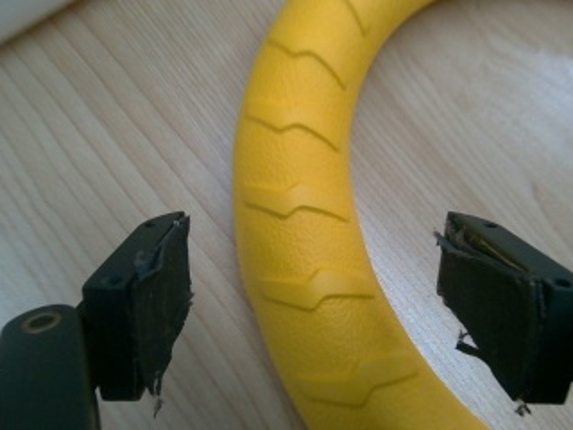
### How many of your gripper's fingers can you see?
Two

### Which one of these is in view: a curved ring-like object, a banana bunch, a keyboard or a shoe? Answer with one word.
Ring

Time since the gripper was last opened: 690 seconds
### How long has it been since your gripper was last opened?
690 seconds

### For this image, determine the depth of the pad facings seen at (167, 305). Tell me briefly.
Somewhere near 8.3cm.

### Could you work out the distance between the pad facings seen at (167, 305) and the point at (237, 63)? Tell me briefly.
Close to 12.1cm.

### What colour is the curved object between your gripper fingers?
Yellow

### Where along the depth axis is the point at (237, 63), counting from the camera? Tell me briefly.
16.8cm from the camera.

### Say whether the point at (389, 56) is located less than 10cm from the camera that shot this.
No.

